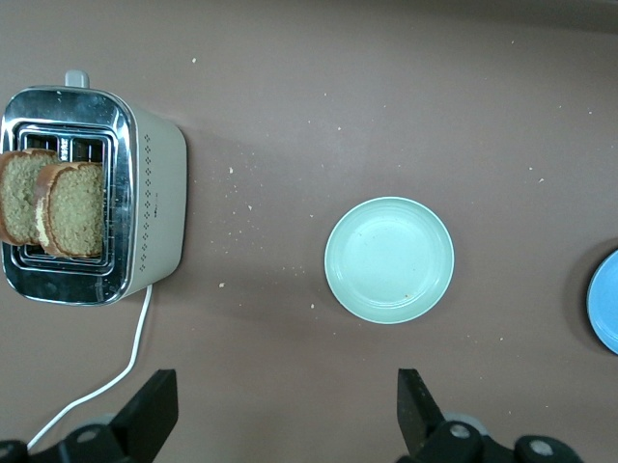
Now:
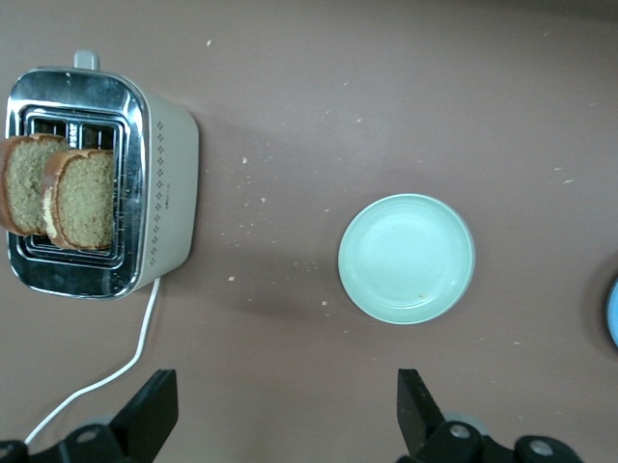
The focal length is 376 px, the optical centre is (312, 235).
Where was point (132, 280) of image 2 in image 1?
[123, 286]
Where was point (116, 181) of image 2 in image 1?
[105, 191]
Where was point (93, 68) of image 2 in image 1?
[83, 85]
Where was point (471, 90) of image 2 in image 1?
[445, 96]
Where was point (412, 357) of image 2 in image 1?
[400, 356]
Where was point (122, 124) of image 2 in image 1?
[110, 138]
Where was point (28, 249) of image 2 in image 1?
[22, 259]
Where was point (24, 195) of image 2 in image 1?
[18, 206]
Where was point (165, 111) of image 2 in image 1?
[152, 124]
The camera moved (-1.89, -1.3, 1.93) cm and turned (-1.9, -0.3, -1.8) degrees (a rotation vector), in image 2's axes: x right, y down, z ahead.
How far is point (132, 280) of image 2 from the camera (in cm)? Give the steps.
In image 1: (123, 286)
Lens distortion: small
Corrected for the turn = (123, 286) rotated by (1.9, 0.3, 1.8) degrees = (125, 267)
Parallax in y = 267 - 280 = -13 px
Pixels from centre = 267 - 235 = 32 px
Depth = (focal length * move down - pixels from centre * move ahead) / parallax = (376 * (-1.3) - 32 * 1.93) / (-13) = (-488.8 - 61.76) / (-13) = -550.56 / (-13) = 42.4 cm
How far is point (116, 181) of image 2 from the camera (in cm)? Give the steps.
In image 1: (105, 191)
Lens distortion: small
Corrected for the turn = (105, 191) rotated by (1.9, 0.3, 1.8) degrees = (108, 172)
Parallax in y = 172 - 181 = -9 px, too small to triangulate
Estimated depth: about 39.6 cm
